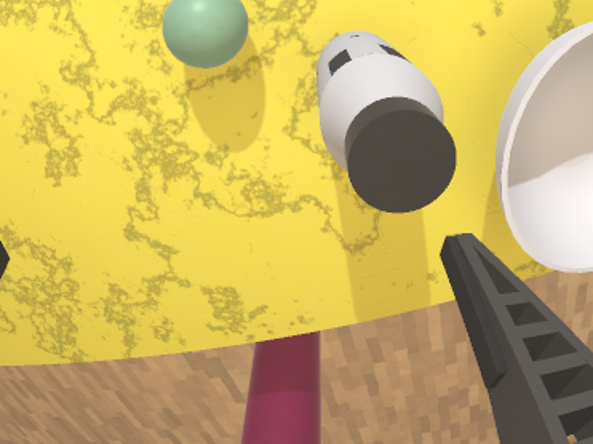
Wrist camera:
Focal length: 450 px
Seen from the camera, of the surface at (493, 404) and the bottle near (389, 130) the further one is the bottle near (389, 130).
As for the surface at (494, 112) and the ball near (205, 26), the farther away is the surface at (494, 112).
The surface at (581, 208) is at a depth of 9.2in.
